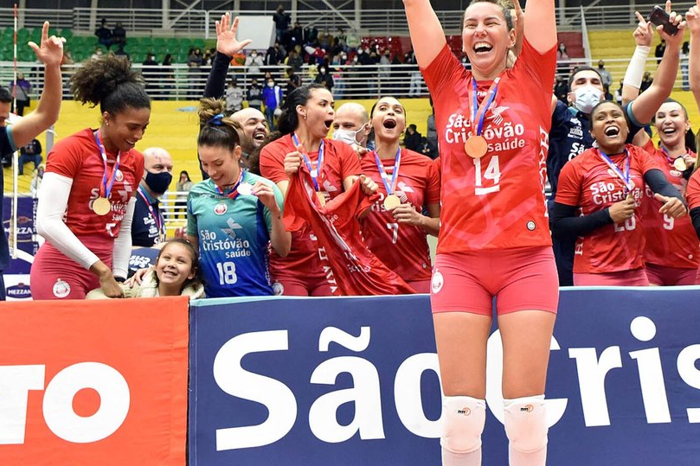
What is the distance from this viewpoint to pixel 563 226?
17.1 feet

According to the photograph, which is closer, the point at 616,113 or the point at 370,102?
the point at 616,113

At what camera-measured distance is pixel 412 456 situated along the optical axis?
12.3 feet

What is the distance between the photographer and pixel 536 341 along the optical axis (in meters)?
3.24

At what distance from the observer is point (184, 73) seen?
26.6 meters

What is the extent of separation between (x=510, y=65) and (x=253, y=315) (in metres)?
1.46

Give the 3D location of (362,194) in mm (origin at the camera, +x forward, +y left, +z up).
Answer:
(5168, -78, 215)

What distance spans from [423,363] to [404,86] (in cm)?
2239

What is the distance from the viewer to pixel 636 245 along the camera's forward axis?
16.7ft

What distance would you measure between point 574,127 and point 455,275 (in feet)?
9.73

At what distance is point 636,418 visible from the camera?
377 cm

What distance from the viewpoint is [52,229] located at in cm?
470

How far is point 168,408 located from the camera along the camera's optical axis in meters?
3.79

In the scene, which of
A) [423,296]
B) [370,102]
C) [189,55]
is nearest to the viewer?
[423,296]

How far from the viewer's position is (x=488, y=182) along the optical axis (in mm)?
3341

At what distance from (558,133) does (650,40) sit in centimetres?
83

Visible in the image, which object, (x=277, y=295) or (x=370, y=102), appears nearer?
(x=277, y=295)

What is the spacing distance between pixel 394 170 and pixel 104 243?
1.61m

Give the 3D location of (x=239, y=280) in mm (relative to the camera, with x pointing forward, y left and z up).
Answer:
(4845, 547, -237)

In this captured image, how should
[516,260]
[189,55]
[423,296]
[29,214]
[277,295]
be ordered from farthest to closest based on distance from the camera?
1. [189,55]
2. [29,214]
3. [277,295]
4. [423,296]
5. [516,260]

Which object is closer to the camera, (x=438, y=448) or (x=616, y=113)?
(x=438, y=448)

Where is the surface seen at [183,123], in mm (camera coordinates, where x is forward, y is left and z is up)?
(23867, 4086, 2748)

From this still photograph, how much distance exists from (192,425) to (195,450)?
0.31ft
